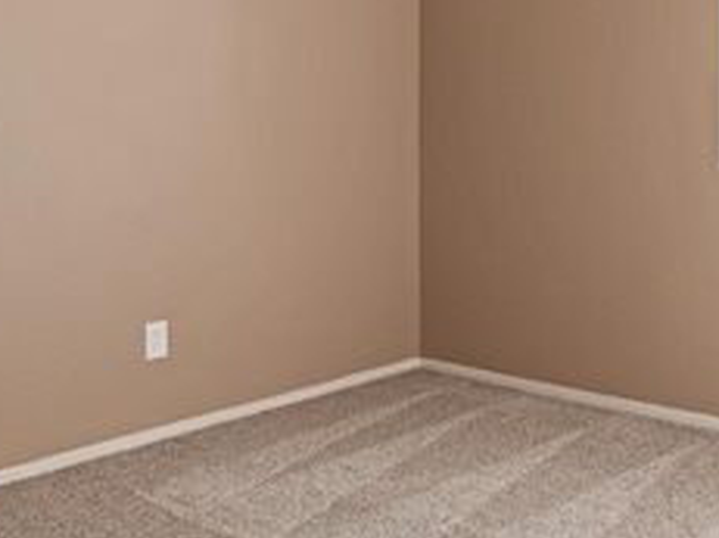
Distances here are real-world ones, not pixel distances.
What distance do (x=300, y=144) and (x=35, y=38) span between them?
3.40 ft

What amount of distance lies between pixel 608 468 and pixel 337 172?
5.08 feet

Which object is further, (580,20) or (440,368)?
(440,368)

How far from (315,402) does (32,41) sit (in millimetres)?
1591

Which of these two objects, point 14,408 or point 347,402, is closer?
point 14,408

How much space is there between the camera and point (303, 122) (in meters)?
3.60

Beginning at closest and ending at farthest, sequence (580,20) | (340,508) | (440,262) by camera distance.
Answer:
(340,508) < (580,20) < (440,262)

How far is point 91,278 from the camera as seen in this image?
310cm

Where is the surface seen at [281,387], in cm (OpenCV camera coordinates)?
(-26, 41, 365)

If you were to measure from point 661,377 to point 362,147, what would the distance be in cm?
145

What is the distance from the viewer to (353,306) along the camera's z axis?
152 inches

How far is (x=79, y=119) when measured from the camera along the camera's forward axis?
9.85ft

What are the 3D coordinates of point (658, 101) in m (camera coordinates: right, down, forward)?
(1.03, -0.57, 3.13)

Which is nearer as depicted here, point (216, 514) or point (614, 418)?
point (216, 514)

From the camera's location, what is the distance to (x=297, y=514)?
2623 millimetres

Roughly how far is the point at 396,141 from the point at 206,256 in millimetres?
987

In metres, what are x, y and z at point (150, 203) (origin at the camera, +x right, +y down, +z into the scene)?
(-0.65, -0.22, 3.21)

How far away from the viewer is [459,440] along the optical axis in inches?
124

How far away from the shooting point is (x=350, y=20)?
3.69 m

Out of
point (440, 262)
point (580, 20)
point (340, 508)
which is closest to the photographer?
point (340, 508)

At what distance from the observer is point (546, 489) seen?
2696mm

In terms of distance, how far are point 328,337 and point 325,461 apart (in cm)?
83

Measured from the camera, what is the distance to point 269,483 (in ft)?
9.39
